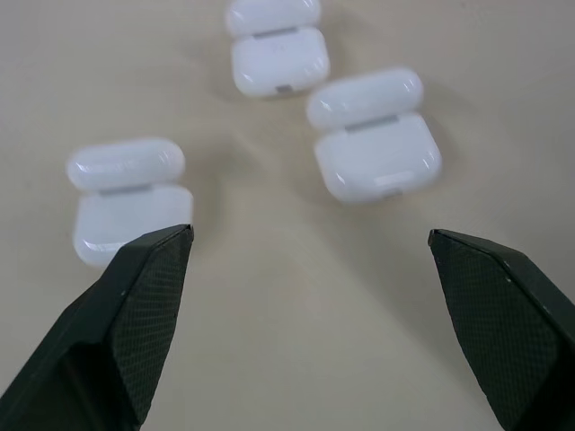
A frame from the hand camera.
Looking through the camera, pixel (499, 310) is about 7.0 cm away.
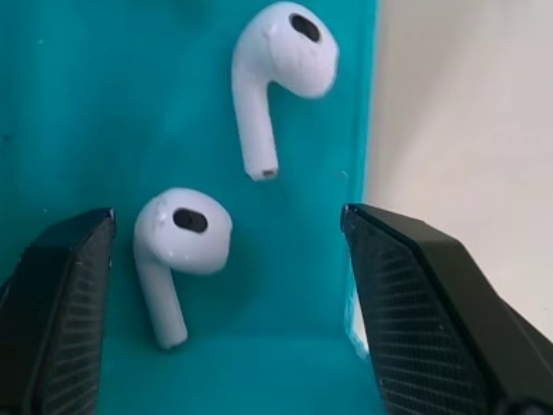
Looking through the camera, pixel (429, 380) is about 7.5 cm away.
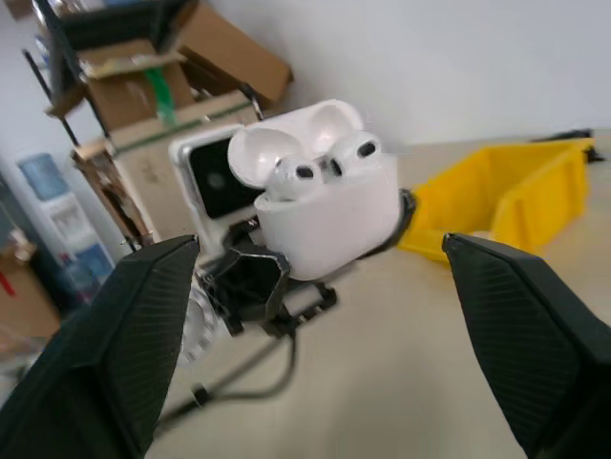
Looking through the camera, pixel (530, 407) is about 6.8 cm away.
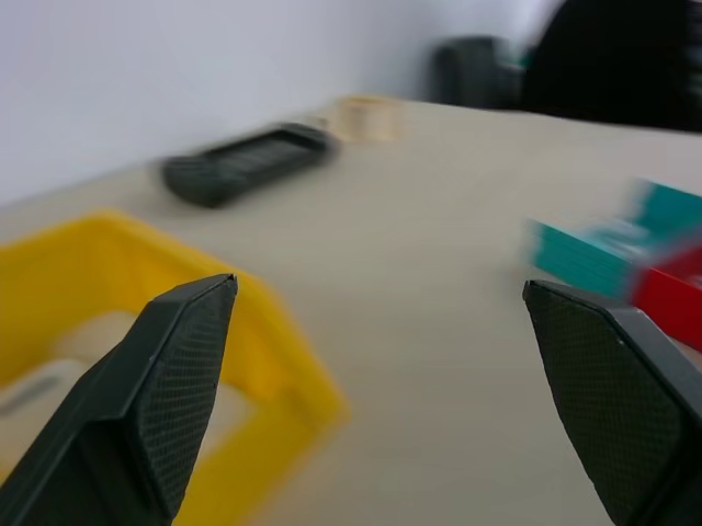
Looking through the camera, pixel (157, 250) is about 23.8 cm away.
